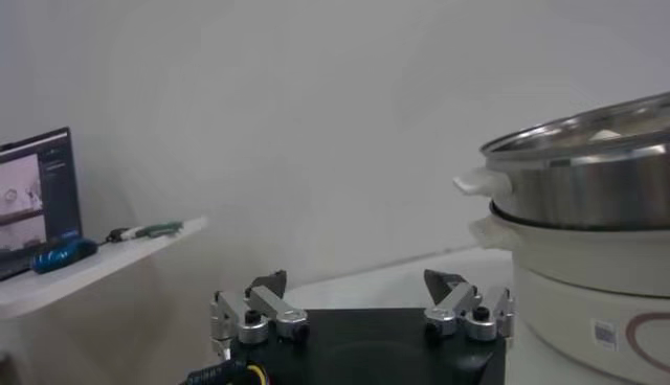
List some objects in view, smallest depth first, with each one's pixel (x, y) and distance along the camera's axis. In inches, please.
white electric steamer pot: [580, 204], 10.9 in
blue computer mouse: [75, 250], 19.7 in
laptop: [40, 206], 27.7 in

